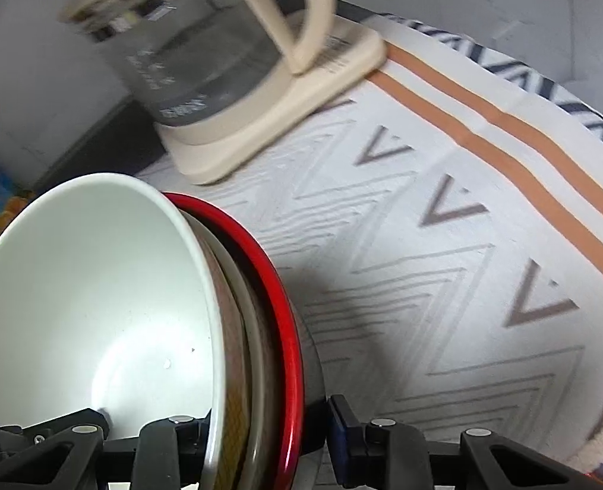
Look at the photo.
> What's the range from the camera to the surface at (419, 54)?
14.8 inches
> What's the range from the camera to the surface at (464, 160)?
11.6 inches
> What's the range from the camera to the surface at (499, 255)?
9.9 inches
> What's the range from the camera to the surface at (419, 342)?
9.7 inches
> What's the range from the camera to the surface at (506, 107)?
12.1 inches
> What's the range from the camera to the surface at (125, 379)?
6.8 inches
